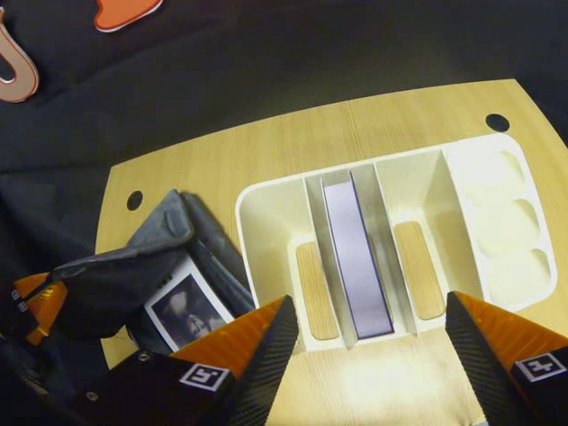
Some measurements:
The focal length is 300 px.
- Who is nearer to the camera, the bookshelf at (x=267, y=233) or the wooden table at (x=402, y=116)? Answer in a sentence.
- The bookshelf is closest.
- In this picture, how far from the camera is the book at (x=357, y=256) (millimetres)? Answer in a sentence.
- I'd estimate 216 mm.
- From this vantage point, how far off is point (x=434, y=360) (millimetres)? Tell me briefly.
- About 328 mm.
